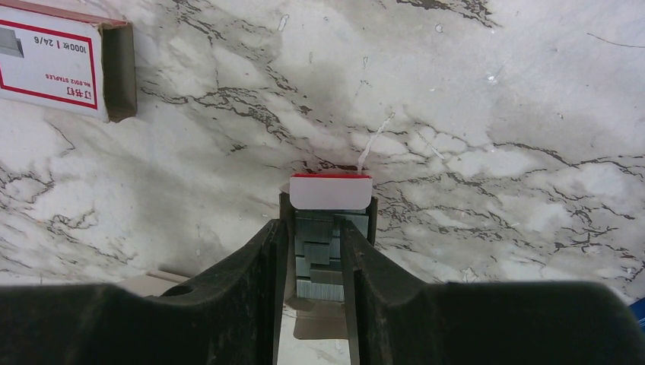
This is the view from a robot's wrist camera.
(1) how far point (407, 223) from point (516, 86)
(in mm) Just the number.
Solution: 74
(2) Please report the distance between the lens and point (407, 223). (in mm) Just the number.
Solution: 158
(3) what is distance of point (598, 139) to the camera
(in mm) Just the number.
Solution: 133
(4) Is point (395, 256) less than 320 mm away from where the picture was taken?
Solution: Yep
